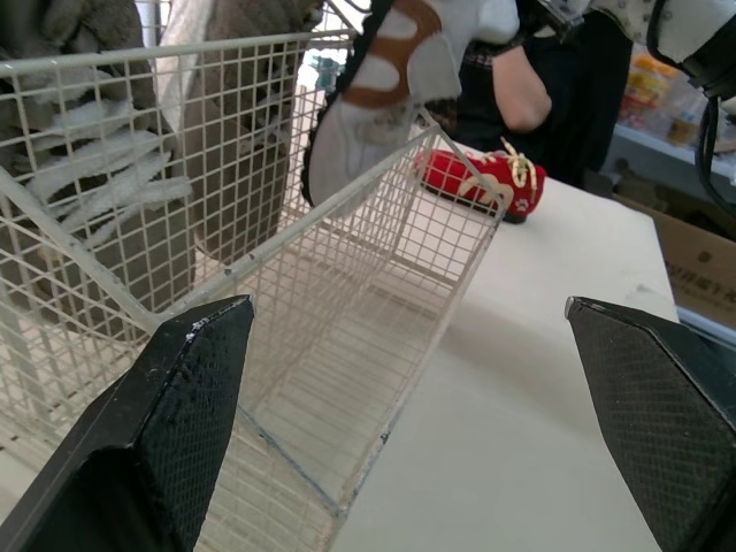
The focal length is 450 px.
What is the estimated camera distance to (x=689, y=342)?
70 millimetres

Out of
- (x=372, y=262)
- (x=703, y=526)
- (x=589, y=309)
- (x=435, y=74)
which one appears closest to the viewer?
(x=703, y=526)

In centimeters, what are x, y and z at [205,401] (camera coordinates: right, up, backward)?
(-2.7, -2.1, -7.3)

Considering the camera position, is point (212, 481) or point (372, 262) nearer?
point (212, 481)

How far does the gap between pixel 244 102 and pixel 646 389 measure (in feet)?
0.773

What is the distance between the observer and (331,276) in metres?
0.325

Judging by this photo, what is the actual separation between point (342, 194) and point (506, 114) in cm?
96.2

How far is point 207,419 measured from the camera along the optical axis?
0.073m

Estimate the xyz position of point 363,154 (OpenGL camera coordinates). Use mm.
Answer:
(-3, 65, -245)

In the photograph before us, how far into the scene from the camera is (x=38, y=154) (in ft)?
0.491

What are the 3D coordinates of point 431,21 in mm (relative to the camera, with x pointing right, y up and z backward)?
(29, 120, -213)

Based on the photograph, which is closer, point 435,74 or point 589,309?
point 589,309

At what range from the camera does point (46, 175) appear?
155 mm

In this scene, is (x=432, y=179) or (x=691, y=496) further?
(x=432, y=179)

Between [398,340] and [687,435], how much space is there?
280mm

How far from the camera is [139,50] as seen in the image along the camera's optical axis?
155 mm

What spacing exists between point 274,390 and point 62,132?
0.587 ft

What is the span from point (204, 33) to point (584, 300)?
23.8cm

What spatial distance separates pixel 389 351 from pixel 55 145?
23.6 cm

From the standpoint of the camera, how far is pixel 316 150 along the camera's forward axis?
24.7 cm

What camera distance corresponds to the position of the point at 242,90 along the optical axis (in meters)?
0.233

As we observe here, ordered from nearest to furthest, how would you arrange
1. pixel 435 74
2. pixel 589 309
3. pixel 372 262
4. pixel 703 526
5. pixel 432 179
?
pixel 703 526 → pixel 589 309 → pixel 435 74 → pixel 372 262 → pixel 432 179

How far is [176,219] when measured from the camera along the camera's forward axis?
0.226m
